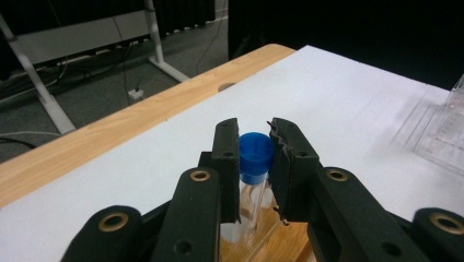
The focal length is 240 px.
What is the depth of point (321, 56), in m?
0.52
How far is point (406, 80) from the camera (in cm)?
45.1
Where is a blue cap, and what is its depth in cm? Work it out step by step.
Pixel: (256, 149)
Opposite edges: (256, 133), (256, 183)
Size in pixels = 183 - 133 = 50 px
Real size ~ 2.1 cm
Depth = focal length * real size / size in pixels = 240 * 2.1 / 50 = 10.1 cm
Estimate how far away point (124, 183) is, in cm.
26.1
